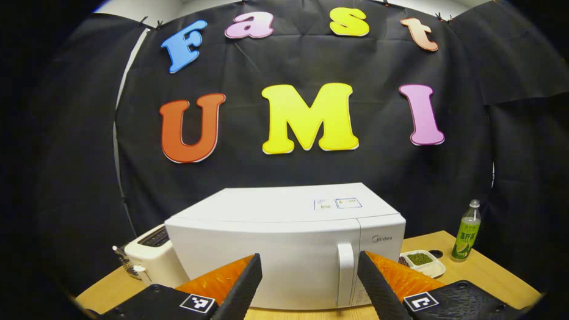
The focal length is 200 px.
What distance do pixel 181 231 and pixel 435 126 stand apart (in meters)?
0.93

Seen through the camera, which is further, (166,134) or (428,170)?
(166,134)

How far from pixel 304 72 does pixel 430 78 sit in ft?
1.88

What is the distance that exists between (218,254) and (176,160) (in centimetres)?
59.1

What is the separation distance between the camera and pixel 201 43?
73.5 centimetres

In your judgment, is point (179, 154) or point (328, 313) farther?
point (179, 154)

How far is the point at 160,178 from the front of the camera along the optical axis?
0.73m

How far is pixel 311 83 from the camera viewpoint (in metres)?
0.72

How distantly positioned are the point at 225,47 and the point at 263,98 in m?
0.37

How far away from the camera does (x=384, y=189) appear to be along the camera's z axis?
0.67 m

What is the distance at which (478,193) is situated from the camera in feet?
1.87

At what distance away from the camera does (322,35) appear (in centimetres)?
71.2

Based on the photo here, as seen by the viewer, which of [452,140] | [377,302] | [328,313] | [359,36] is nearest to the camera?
[377,302]

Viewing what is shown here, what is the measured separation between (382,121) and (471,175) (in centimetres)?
53.4

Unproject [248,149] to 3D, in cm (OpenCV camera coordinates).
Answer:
(-13.6, -4.6, 73.0)

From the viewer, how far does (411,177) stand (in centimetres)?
65.3

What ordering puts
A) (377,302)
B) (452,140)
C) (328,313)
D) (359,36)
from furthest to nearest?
(359,36)
(452,140)
(328,313)
(377,302)

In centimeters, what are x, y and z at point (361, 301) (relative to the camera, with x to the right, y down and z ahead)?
(13.5, 30.9, 25.8)

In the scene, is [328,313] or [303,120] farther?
[303,120]

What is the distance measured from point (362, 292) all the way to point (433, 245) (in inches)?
16.00

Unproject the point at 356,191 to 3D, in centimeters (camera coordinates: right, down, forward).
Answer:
(16.6, 8.2, 42.1)

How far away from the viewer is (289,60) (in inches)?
28.68

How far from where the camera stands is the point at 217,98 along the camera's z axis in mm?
735
